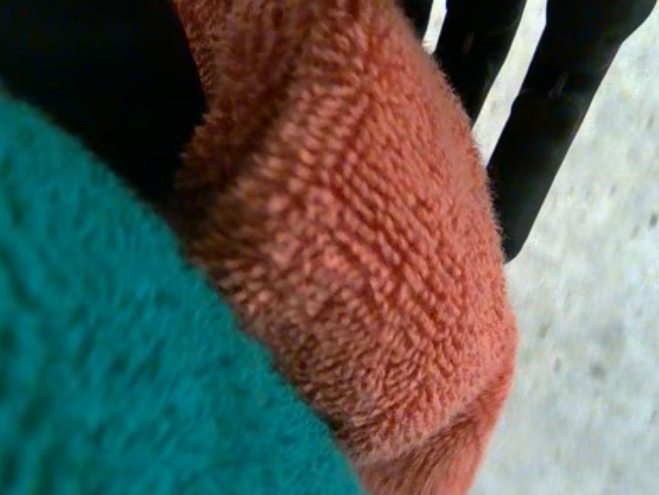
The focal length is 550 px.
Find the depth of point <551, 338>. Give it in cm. Roughly 46.1 centimetres.
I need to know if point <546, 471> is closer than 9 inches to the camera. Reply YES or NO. NO
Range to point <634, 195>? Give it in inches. Estimated at 19.1 inches.
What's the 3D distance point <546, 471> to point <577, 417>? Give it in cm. The distance is about 5.0 centimetres.
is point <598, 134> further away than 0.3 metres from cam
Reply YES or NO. YES
